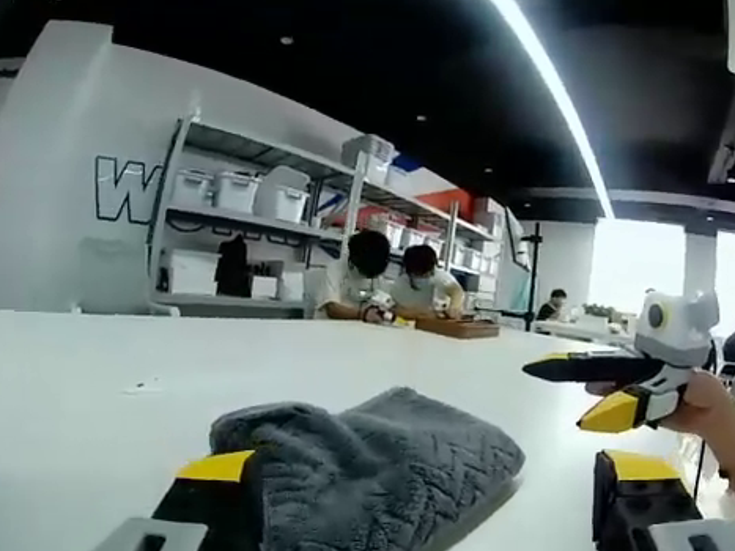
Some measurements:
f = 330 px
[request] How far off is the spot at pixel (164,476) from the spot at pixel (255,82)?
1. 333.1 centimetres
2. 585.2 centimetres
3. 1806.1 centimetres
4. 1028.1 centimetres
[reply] 1
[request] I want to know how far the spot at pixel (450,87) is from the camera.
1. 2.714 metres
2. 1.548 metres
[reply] 1
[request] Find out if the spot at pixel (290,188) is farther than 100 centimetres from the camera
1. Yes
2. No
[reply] 1
